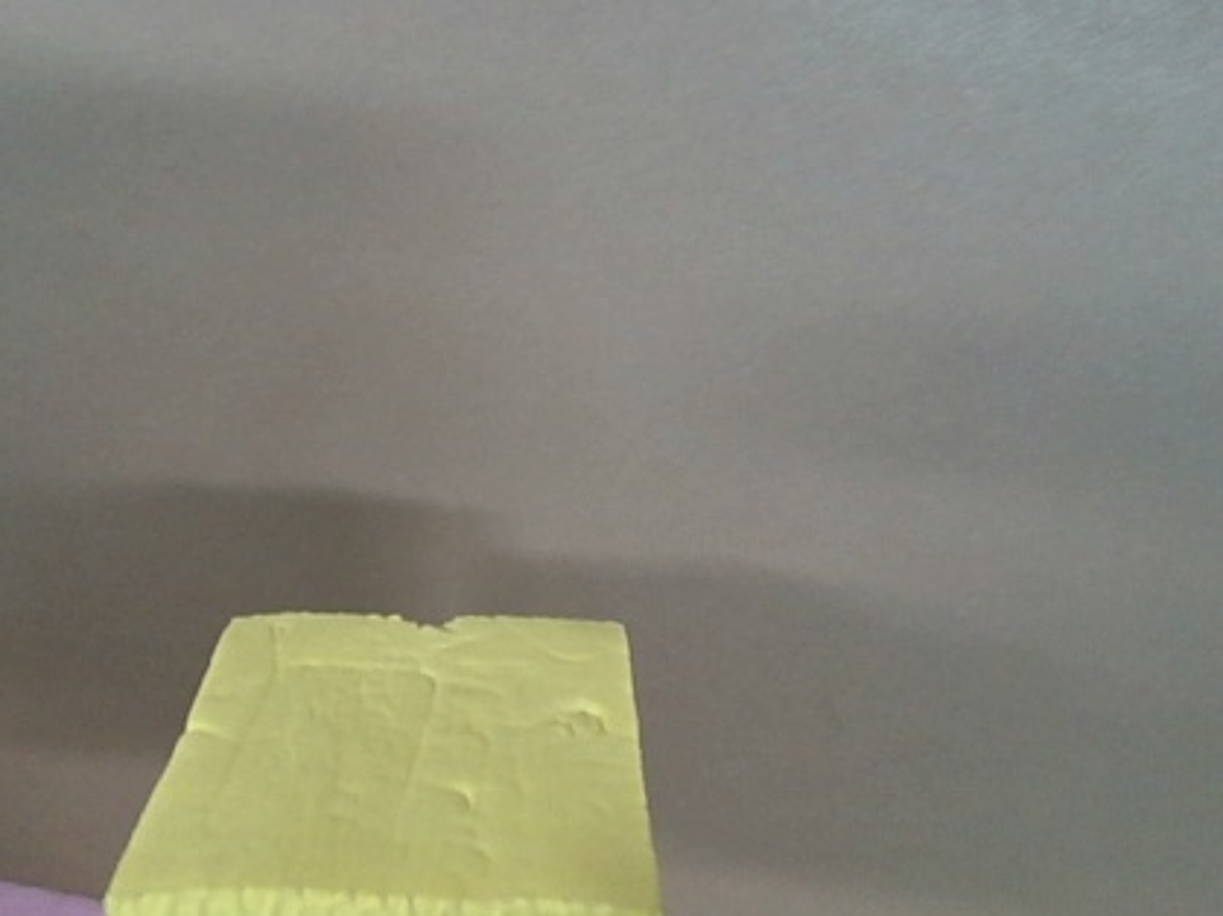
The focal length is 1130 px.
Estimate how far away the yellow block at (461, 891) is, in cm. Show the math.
Real span ≈ 5.7 cm
Opposite edges: (109, 891), (658, 891)
Span in pixels = 658 − 109 = 549 px
Distance = focal length × real span ÷ span in pixels = 1130 × 5.7 ÷ 549 = 11.7 cm
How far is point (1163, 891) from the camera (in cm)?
26.4
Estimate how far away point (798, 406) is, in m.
0.23
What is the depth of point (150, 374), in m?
0.23
